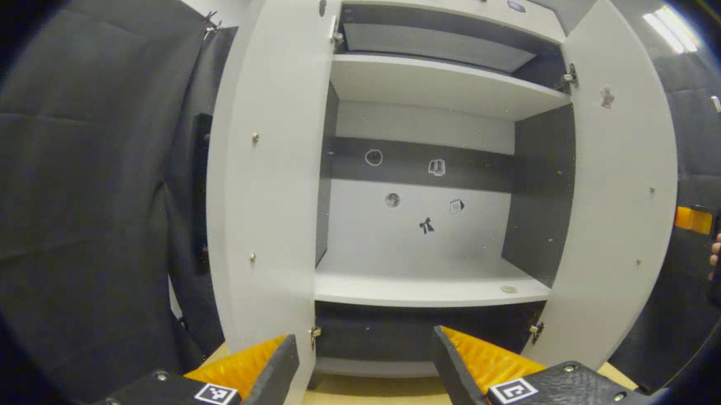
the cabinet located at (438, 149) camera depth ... 0.672 m
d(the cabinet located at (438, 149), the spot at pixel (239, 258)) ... 0.618 m
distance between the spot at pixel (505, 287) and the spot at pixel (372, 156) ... 0.492 m
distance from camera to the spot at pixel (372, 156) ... 0.683 m
